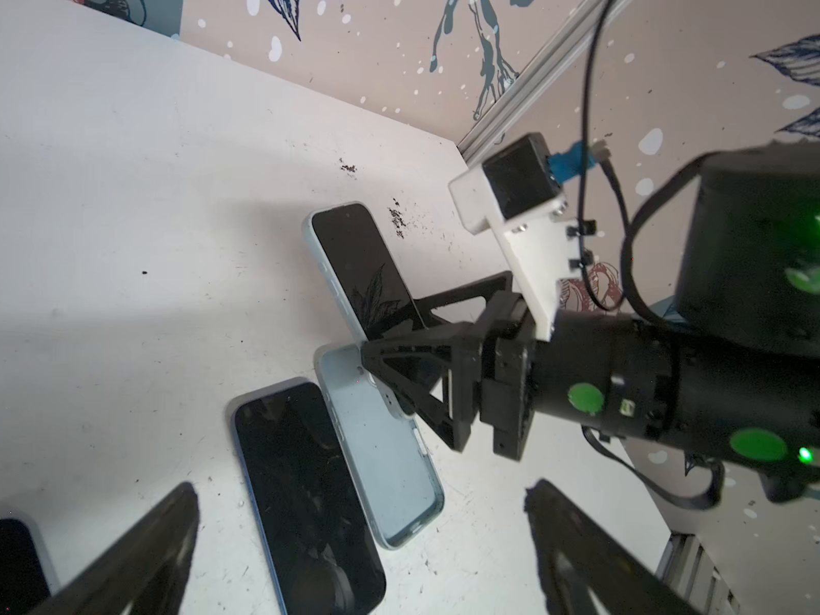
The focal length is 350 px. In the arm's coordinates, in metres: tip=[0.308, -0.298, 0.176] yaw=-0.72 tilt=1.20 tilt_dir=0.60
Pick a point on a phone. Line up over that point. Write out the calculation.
Phone: pixel (327, 571)
Spot straight below the gripper: (213, 542)
Gap right in the picture ≈ 0.074 m
Gap up in the picture ≈ -0.011 m
Picture right, in the arm's axes = (cos(yaw), sin(yaw)) = (cos(-0.72), sin(-0.72)) = (0.752, -0.659)
Picture up, in the arm's axes = (-sin(yaw), cos(yaw)) = (0.659, 0.752)
Move = gap right × picture right + gap up × picture up = 0.074 × (0.752, -0.659) + (-0.011) × (0.659, 0.752) = (0.048, -0.057) m
Goal = tip + move = (0.308, -0.298) + (0.048, -0.057) = (0.356, -0.355) m
Distance to move = √(0.048² + (-0.057)²) = 0.075 m
Lined up before the move (within 0.02 m)? 0.075 ≥ 0.02, so no
